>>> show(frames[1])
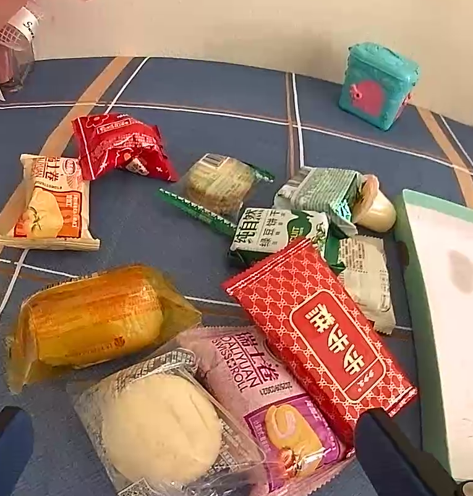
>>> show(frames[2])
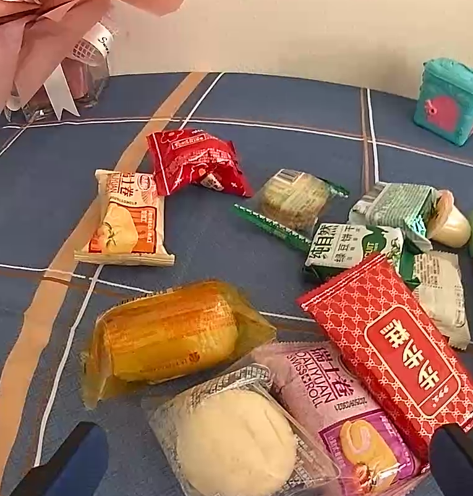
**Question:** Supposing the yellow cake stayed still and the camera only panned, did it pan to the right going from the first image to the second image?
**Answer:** no

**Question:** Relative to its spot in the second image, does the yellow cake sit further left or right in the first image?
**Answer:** left

